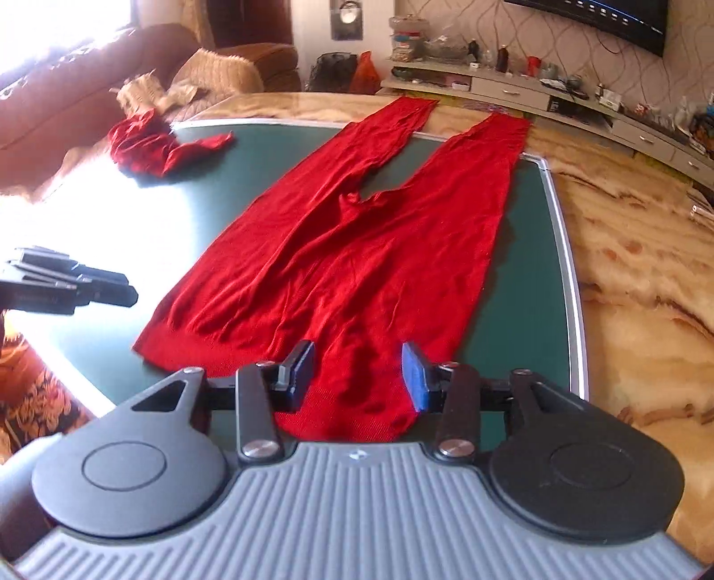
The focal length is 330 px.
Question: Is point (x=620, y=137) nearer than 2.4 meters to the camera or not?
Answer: yes

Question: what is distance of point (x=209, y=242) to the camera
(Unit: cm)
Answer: The camera is 36.4 centimeters from point (x=209, y=242).

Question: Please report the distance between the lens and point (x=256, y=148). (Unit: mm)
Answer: Roughly 539 millimeters.

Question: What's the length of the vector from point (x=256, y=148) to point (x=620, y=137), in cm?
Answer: approx 201.7 centimeters

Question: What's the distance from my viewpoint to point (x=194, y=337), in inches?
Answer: Roughly 10.7 inches.

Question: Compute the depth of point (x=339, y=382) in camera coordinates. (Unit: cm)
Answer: 24.3 centimeters, roughly.

